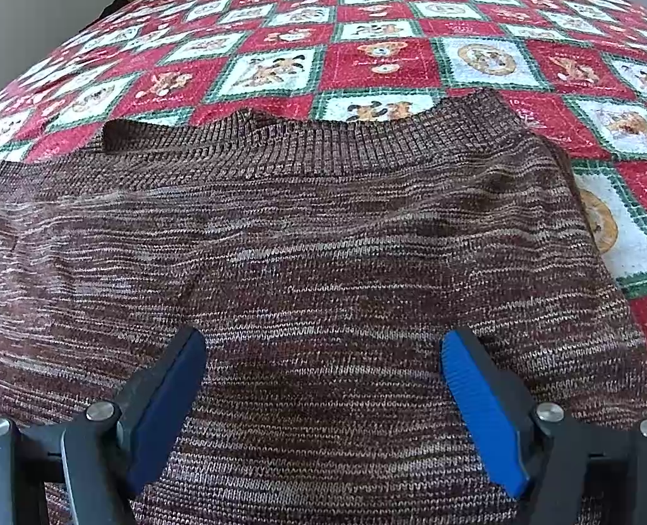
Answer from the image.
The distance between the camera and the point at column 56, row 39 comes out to 1338 mm.
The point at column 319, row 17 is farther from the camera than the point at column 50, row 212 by 214 mm.
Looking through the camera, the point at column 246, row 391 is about 114 mm away.
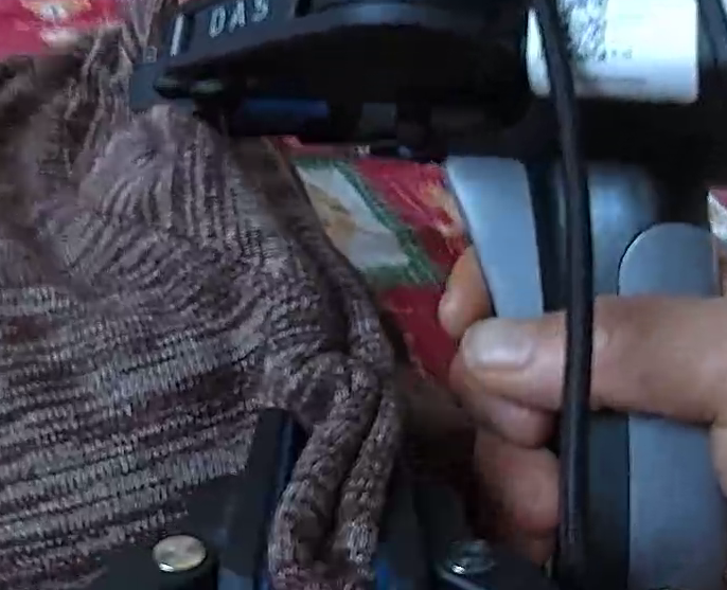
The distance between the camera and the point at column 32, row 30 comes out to 312 mm.
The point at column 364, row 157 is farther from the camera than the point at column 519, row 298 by 190 mm.
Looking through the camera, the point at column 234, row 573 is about 74 mm away.
